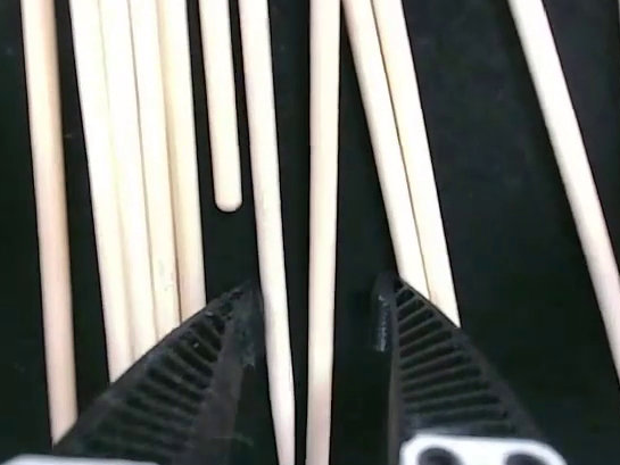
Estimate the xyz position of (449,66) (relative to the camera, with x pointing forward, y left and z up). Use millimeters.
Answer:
(111, -30, 35)

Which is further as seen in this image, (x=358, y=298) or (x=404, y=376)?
(x=358, y=298)

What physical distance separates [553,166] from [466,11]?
0.128 ft

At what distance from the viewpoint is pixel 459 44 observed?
110 millimetres

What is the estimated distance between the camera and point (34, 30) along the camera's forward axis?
0.103m

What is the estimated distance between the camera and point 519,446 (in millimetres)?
81

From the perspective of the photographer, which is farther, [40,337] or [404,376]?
[40,337]

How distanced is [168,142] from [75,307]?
4.4 centimetres

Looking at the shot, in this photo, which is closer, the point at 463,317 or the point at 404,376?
the point at 404,376

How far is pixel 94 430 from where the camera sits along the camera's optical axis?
3.39 inches

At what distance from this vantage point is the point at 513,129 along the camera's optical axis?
0.114 metres

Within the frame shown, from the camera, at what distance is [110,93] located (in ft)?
0.351

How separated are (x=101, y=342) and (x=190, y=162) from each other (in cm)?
4.8

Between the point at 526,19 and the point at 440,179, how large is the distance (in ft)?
0.121

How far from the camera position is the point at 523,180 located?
0.117 metres

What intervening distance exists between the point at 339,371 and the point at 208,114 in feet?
0.221

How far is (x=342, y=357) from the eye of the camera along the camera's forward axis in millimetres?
124

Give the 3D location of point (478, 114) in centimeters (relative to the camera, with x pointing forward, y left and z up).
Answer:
(11.3, -3.7, 2.6)

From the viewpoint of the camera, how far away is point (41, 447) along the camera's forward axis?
0.125 metres

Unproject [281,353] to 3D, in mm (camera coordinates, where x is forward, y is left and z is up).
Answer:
(122, 7, -28)

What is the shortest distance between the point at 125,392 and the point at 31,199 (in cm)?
4.9
